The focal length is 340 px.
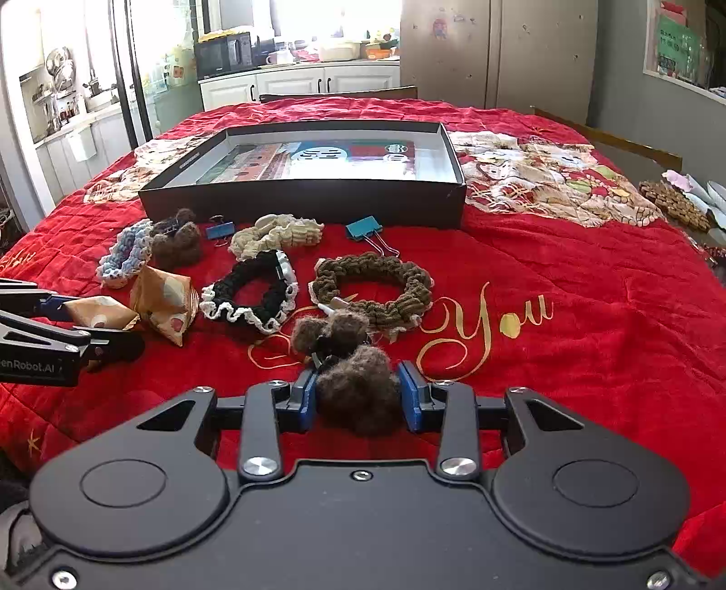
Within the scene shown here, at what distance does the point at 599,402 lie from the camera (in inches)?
5.80

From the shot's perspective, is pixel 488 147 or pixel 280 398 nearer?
pixel 280 398

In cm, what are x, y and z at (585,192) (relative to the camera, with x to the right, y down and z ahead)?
(28.3, -11.8, 34.7)

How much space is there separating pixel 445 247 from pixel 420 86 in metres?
1.398

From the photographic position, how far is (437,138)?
417 millimetres

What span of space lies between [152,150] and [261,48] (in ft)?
5.757

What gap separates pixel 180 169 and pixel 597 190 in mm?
535

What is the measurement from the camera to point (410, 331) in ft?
0.633

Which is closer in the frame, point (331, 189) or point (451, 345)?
point (451, 345)

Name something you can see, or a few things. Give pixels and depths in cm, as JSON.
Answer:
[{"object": "brown fuzzy hair clip", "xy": [359, 395], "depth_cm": 11.8}]

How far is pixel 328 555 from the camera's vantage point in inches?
1.41

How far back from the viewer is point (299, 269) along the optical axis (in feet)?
0.793

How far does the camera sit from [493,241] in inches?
10.36

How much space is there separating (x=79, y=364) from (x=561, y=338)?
0.903 ft

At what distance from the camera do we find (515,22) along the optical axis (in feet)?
3.334

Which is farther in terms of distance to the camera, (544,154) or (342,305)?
(544,154)

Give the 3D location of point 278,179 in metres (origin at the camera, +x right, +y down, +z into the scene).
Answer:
(-0.069, -0.089, 0.269)

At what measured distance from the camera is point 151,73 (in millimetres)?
1524
